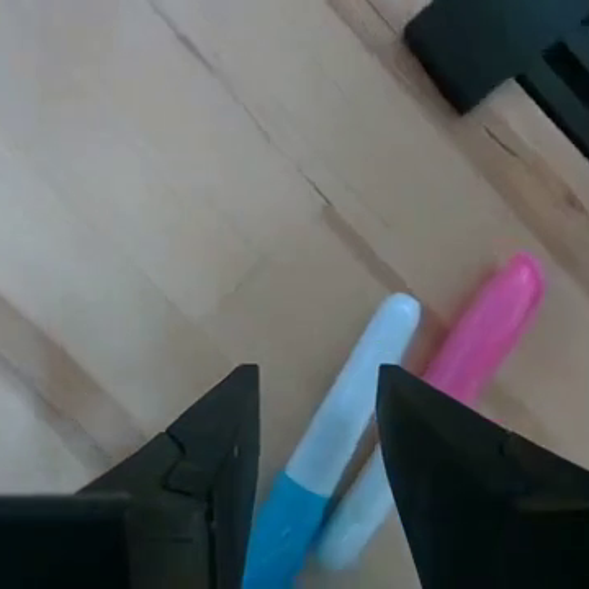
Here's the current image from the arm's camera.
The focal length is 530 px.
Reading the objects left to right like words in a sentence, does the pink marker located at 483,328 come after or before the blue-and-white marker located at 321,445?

After

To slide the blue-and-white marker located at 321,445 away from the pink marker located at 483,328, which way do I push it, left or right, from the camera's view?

Left

